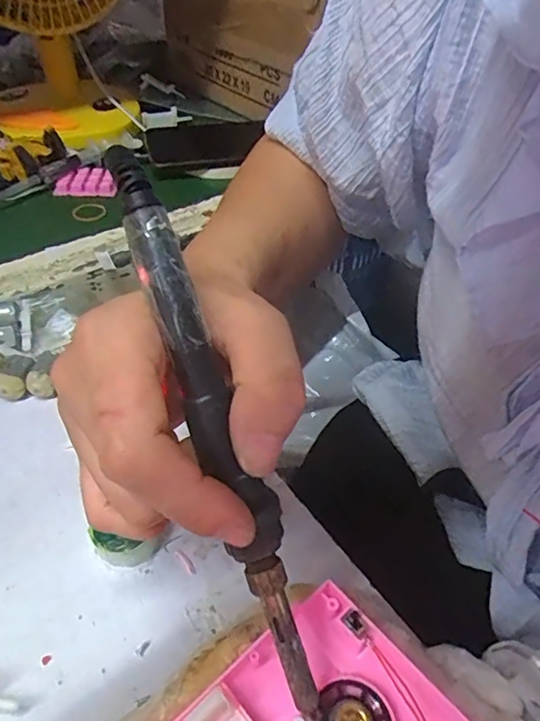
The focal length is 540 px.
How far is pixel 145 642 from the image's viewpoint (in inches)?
9.39

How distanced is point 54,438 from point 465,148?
264 millimetres

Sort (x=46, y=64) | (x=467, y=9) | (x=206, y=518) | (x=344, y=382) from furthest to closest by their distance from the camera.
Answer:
(x=344, y=382) > (x=46, y=64) > (x=467, y=9) > (x=206, y=518)

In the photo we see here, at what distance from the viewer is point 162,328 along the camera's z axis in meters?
0.171

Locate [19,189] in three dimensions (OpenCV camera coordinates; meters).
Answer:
(-0.241, -0.165, 0.513)

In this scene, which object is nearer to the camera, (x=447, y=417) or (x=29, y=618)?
(x=29, y=618)

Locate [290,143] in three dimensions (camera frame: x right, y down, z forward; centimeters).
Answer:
(1.3, -13.7, 34.1)

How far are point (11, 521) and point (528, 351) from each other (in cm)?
26.0

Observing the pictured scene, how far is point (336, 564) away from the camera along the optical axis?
27.0 cm

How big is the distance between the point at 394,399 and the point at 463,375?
0.458ft

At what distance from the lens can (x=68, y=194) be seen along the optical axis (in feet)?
1.745

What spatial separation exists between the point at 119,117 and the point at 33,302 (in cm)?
35.0

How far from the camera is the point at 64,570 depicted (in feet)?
0.855

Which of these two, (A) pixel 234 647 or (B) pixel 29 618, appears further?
(B) pixel 29 618

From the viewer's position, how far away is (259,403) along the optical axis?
0.528 feet

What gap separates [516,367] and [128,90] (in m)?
0.663

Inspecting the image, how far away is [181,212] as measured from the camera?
48.0 centimetres

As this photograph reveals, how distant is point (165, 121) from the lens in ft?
2.143

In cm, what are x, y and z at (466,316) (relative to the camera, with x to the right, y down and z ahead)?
(8.8, -2.0, 24.4)

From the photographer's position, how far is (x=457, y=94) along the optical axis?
0.214m

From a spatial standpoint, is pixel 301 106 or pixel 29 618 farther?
pixel 301 106

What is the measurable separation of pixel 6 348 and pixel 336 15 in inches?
11.10

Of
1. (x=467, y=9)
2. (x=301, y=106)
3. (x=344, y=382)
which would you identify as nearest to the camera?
(x=467, y=9)
